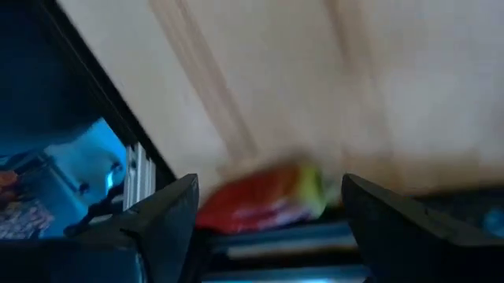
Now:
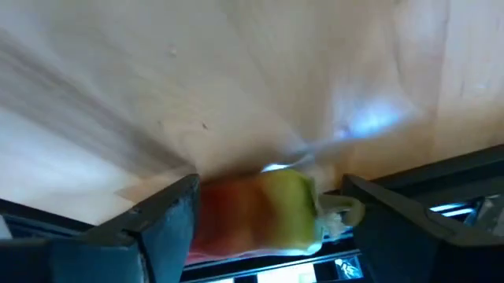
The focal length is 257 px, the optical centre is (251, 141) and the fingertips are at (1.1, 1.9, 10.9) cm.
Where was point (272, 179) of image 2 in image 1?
[302, 169]
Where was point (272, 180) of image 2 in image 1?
[302, 169]
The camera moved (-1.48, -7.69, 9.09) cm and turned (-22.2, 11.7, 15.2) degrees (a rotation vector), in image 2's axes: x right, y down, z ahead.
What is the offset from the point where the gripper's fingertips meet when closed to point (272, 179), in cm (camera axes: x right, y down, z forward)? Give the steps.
Same point in image 1: (302, 169)
Lens distortion: small
Corrected for the turn = (302, 169) rotated by (22.2, -11.7, -15.2) degrees = (242, 61)
Parallax in y = 61 − 179 = -118 px
Pixels from centre = 61 − 141 = -80 px
Depth = (focal length × move down − pixels from centre × move ahead) / parallax = (257 × (-7.69) − (-80) × 9.09) / (-118) = (-1976.33 − (-727.2)) / (-118) = -1249.13 / (-118) = 10.6 cm
Right of the camera = (x − centre x) × depth / focal length = (272 − 251) × 10.6 / 257 = 0.9 cm
Down from the camera = (y − centre y) × depth / focal length = (179 − 141) × 10.6 / 257 = 1.6 cm
From the fingertips = (right, down, depth) − fingertips = (0.9, 1.6, 10.6) − (1.1, 1.9, 10.9) = (-0.2, -0.3, -0.3) cm
Would closing now pinch that exact spot? yes
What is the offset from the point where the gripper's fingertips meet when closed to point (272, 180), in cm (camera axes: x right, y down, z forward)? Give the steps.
Same point in image 1: (302, 169)
Lens distortion: small
Corrected for the turn = (302, 169) rotated by (22.2, -11.7, -15.2) degrees = (242, 61)
Parallax in y = 61 − 180 = -119 px
Pixels from centre = 61 − 141 = -80 px
Depth = (focal length × move down − pixels from centre × move ahead) / parallax = (257 × (-7.69) − (-80) × 9.09) / (-119) = (-1976.33 − (-727.2)) / (-119) = -1249.13 / (-119) = 10.5 cm
Right of the camera = (x − centre x) × depth / focal length = (272 − 251) × 10.5 / 257 = 0.9 cm
Down from the camera = (y − centre y) × depth / focal length = (180 − 141) × 10.5 / 257 = 1.6 cm
From the fingertips = (right, down, depth) − fingertips = (0.9, 1.6, 10.5) − (1.1, 1.9, 10.9) = (-0.2, -0.3, -0.4) cm
Would closing now pinch that exact spot? yes
